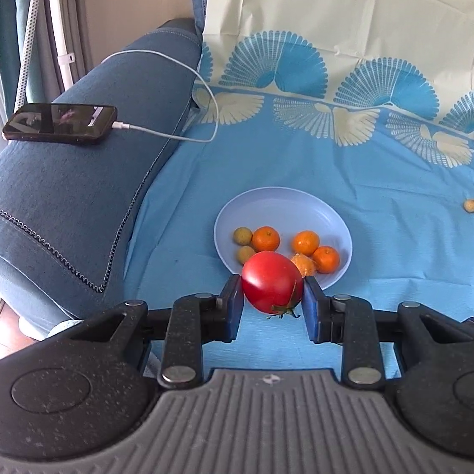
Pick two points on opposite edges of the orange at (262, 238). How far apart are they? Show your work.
True size ≈ 3.9 cm
Edge pixels: (251, 239), (279, 238)
Size in the image = √((279 − 251)² + (239 − 238)²) = 28 px
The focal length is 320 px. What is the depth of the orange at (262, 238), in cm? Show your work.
Depth = focal length × true size / size in the image = 320 × 3.9 / 28 = 44.6 cm
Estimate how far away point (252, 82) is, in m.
0.739
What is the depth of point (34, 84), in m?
0.647
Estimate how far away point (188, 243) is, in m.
0.440
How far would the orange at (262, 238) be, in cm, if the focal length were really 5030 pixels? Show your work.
Depth = focal length × true size / size in the image = 5030 × 3.9 / 28 = 700.6 cm
